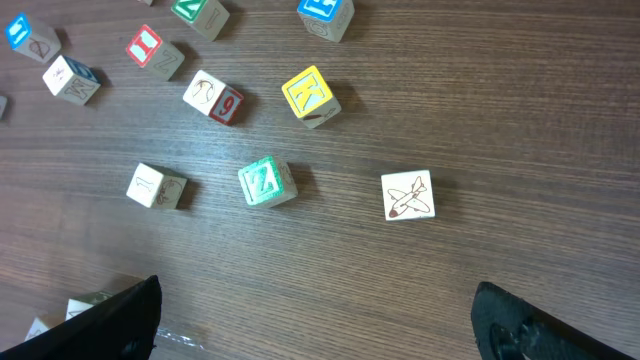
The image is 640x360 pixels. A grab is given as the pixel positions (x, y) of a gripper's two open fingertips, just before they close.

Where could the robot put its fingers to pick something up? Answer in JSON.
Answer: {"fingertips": [[288, 121], [344, 84]]}

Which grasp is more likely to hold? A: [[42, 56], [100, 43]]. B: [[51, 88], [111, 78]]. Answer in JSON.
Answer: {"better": "B", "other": "misses"}

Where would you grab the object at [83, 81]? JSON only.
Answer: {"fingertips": [[64, 102], [97, 64]]}

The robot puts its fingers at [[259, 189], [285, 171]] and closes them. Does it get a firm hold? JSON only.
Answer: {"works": false, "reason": "too_narrow"}

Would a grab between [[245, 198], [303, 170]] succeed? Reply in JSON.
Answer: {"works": true}

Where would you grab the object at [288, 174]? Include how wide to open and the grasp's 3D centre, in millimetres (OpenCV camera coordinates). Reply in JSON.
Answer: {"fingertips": [[239, 209], [311, 160]], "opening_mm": 71, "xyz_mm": [-33, 5, 255]}

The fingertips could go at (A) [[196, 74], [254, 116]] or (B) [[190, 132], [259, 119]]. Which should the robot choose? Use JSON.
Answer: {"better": "A", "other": "slips"}

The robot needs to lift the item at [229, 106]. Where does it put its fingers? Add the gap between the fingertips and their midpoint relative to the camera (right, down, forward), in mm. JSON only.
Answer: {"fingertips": [[206, 145], [241, 62]], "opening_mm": 76, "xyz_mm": [-79, -64, 276]}

